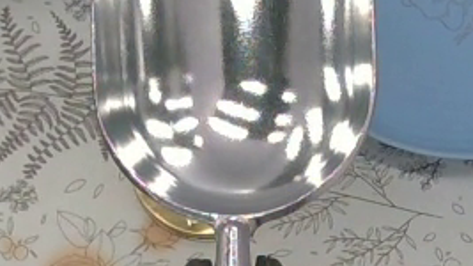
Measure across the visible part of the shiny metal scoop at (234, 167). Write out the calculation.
Physical size ≈ 4.4 cm
Endpoints: (124, 171), (347, 164)
Apparent size = √((347 - 124)² + (171 - 164)²) = 223 px
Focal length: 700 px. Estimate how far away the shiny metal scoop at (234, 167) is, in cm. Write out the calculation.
Distance from the camera = focal length · physical size / apparent size = 700 · 4.4 / 223 = 13.8 cm
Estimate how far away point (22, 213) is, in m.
0.379
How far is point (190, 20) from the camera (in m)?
0.137
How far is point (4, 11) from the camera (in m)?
0.407
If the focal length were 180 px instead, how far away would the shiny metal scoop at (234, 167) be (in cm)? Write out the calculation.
Distance from the camera = focal length · physical size / apparent size = 180 · 4.4 / 223 = 3.6 cm
